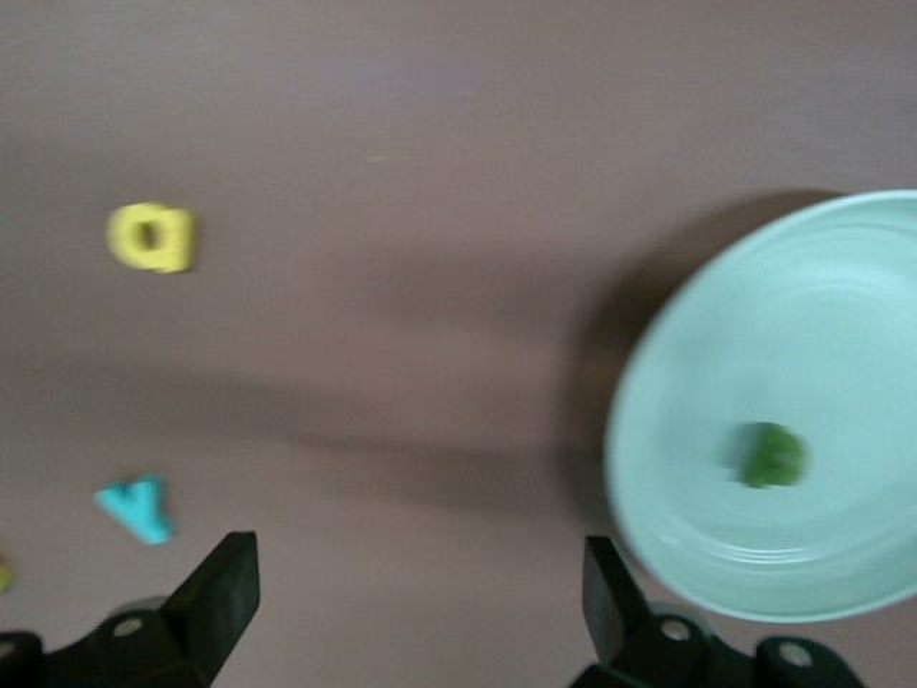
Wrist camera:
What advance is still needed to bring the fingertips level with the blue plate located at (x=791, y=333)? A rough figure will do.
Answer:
8 cm.
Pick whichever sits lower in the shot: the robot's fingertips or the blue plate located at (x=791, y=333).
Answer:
The robot's fingertips.
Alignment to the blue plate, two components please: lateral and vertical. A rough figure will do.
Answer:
15 cm right / 6 cm up.
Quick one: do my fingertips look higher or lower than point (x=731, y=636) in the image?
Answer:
Higher.
